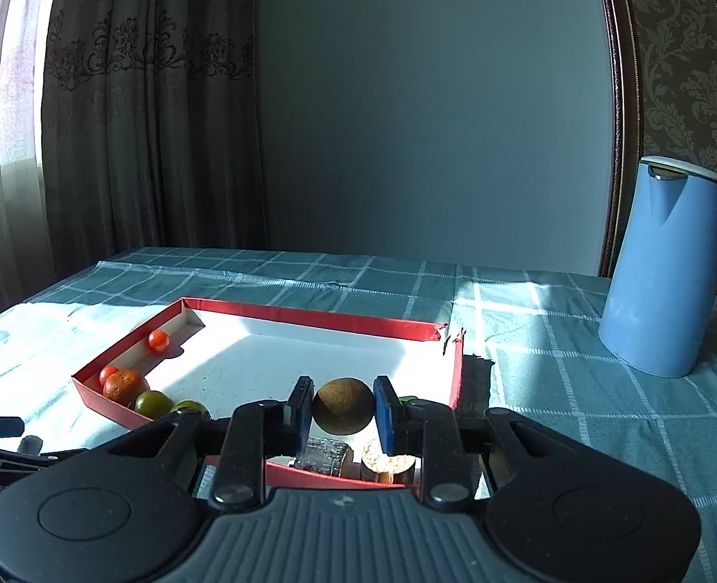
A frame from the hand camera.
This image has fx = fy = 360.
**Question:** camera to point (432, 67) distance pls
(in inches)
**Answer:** About 37.8 inches from the camera.

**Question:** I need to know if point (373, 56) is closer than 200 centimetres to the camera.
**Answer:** Yes

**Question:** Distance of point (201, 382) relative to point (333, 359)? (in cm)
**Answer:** My estimate is 13.2 centimetres.

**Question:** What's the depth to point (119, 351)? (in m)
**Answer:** 0.321 metres from the camera.

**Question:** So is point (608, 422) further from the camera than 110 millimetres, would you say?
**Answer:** Yes

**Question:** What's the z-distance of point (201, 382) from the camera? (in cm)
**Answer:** That's 32.0 centimetres.

